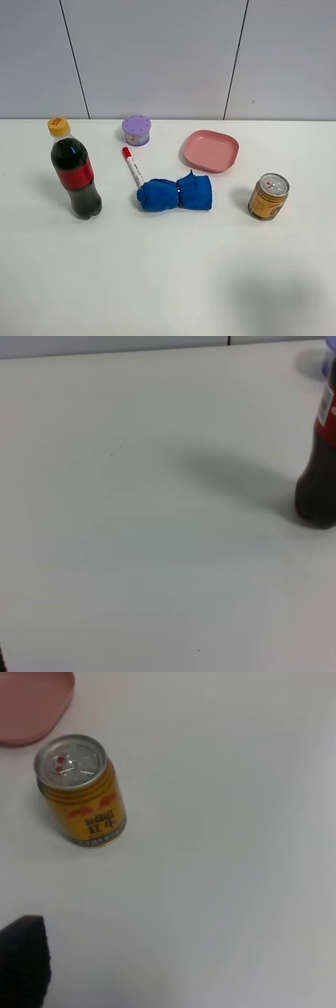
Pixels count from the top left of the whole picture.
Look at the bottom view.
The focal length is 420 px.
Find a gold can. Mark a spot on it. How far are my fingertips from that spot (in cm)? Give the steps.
Where the fingertips would meet: pixel (219, 950), depth ≈ 12.0 cm
Gold can: pixel (84, 791), depth ≈ 35.1 cm
Ahead = object depth − fingertip depth = 35.1 − 12.0 = 23.1 cm
Right of the fingertips ≈ -10.2 cm
Down from the fingertips ≈ -7.3 cm
Straight-line distance = √(ahead² + right² + down²) = √(23.1² + (-10.2)² + (-7.3)²) = 26.3 cm
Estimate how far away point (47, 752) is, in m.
0.363
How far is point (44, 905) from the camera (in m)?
0.384
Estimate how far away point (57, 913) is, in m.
0.380
